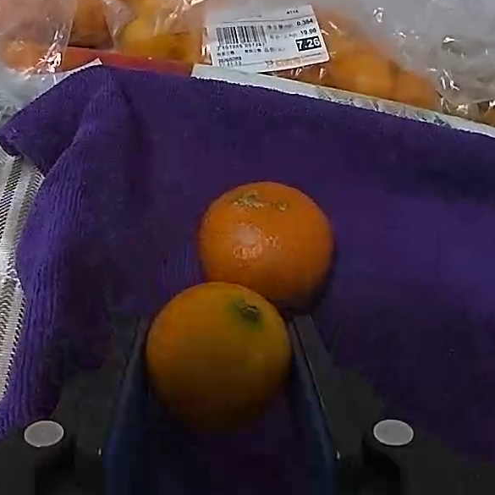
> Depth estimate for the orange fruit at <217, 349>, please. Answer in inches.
4 inches
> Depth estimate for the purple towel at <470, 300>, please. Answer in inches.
7 inches
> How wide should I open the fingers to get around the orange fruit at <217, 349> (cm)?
3 centimetres
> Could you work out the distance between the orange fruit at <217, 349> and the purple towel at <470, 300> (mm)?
130 millimetres
